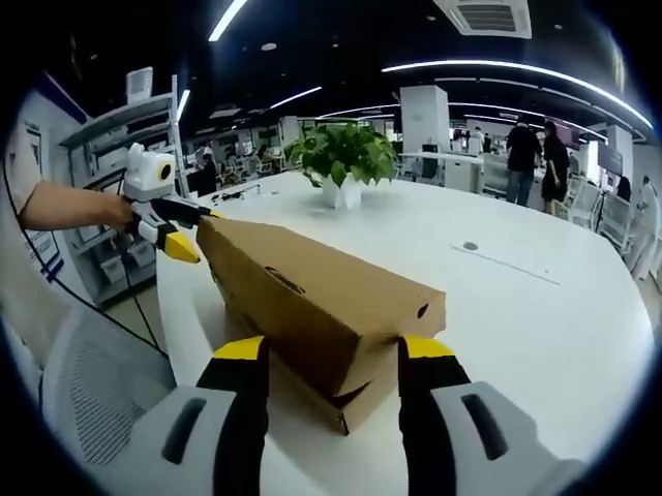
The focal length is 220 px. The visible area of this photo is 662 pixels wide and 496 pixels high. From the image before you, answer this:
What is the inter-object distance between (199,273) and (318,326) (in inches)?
17.91

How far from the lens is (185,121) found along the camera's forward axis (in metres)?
4.494

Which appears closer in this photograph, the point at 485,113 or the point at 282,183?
the point at 282,183

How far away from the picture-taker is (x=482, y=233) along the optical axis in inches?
19.57

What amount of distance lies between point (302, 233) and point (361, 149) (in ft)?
1.046

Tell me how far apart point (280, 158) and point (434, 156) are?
13.186 feet

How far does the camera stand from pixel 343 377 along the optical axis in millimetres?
95

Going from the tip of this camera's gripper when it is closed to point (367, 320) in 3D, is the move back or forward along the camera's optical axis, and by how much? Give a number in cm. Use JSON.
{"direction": "back", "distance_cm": 2.4}

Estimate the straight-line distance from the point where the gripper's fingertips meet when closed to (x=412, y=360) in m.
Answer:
0.052

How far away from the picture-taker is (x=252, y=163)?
5.696m

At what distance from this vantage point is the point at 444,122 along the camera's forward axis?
426.8 centimetres

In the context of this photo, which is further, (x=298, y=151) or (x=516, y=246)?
(x=298, y=151)

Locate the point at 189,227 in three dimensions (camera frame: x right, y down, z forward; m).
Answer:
(-0.227, -0.027, 0.297)

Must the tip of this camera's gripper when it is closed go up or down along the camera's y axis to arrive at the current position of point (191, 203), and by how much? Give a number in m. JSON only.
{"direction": "up", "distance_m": 0.123}

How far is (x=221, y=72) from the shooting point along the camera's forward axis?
108.34 inches

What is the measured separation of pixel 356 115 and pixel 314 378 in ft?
23.194

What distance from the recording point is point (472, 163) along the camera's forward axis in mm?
2382

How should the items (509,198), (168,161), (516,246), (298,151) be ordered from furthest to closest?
(509,198), (298,151), (516,246), (168,161)

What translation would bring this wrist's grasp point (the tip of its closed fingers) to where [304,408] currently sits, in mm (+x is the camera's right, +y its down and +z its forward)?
(-39, 119, 54)

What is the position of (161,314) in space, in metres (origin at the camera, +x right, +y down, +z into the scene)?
(-0.329, 0.137, 0.313)

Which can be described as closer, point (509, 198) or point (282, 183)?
point (282, 183)

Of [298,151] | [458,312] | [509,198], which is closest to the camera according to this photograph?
[458,312]

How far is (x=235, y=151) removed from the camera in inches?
230.64

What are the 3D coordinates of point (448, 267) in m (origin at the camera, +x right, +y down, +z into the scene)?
(0.231, 0.045, 0.385)

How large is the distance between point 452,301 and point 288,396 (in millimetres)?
276

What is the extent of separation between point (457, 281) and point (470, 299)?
5.0 centimetres

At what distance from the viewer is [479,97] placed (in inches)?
153.33
